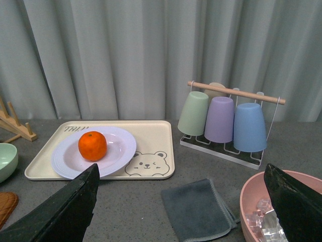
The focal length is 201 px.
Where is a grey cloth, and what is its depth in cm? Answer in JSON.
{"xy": [196, 210], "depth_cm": 41.1}
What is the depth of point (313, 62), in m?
0.656
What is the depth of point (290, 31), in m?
0.619
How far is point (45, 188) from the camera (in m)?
0.474
